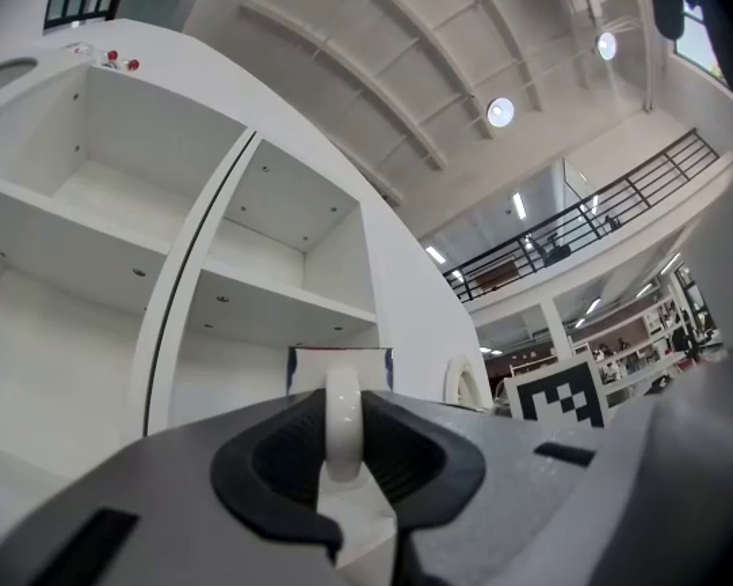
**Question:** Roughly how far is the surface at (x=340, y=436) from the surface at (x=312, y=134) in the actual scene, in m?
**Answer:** ~1.525 m.

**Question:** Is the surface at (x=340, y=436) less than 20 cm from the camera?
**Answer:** Yes.

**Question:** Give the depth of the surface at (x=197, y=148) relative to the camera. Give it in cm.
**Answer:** ~27.9 cm.

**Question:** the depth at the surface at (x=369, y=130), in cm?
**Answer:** ~379.0 cm.

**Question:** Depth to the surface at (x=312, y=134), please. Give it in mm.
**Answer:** ~1097 mm.

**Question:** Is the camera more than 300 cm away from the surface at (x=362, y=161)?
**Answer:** Yes.

